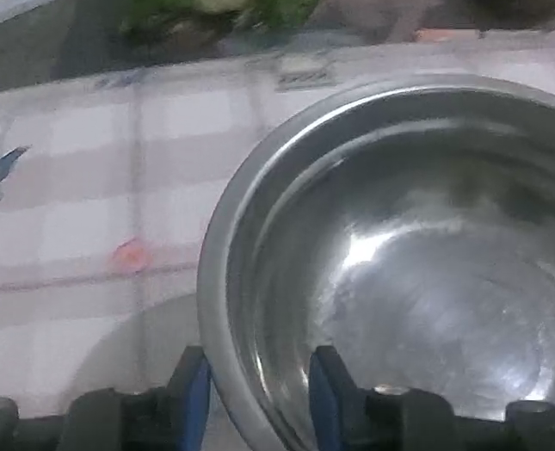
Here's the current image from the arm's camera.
Relative to the camera, is the point at (428, 0) nearer than the point at (144, 83)? Write 1 for yes and 0 for no.
Answer: 0
Could you work out the distance between the point at (363, 77) and the point at (144, 83)?
Answer: Estimated: 14.3cm.
Going by depth from the camera, is the point at (363, 77) the nearer one relative to the point at (62, 374)? Write 1 for yes and 0 for no.
Answer: 0
Can you see whether the point at (477, 15) or the point at (212, 421) is farther from the camera?
Answer: I think the point at (477, 15).
The point at (212, 421) from the point at (477, 15), distance?
Answer: The distance is about 43.9cm.
Distance of the point at (156, 329) from the lens?
Answer: Roughly 29.6cm from the viewpoint.
How far is the point at (156, 329) to the point at (62, 374)?
Answer: About 5.0cm, straight-line.
